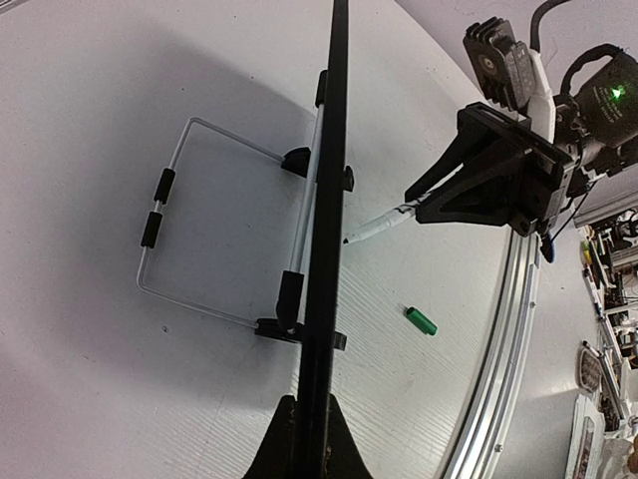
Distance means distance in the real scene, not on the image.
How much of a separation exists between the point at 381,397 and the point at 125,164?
0.308 m

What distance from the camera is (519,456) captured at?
0.362 metres

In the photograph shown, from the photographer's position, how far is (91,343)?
0.192m

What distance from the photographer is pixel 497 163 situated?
19.0 centimetres

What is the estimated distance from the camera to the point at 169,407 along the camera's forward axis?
20.5 centimetres

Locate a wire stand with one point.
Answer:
[164, 239]

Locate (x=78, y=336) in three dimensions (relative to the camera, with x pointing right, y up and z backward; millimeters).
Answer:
(-160, -71, -189)

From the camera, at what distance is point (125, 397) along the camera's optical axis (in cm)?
19.2

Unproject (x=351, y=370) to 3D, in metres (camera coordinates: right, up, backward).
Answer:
(0.037, -0.124, -0.288)

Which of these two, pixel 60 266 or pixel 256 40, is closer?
pixel 60 266

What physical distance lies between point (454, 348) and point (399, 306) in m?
0.103

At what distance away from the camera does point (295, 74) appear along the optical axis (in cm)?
37.2

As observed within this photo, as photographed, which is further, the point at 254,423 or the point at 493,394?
the point at 493,394

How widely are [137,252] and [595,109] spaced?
1.178ft

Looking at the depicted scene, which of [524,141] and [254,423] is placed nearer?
[524,141]

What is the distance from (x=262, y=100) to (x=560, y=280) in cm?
66.9

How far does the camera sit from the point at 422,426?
30.6 centimetres

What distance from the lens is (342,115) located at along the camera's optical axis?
0.077 meters
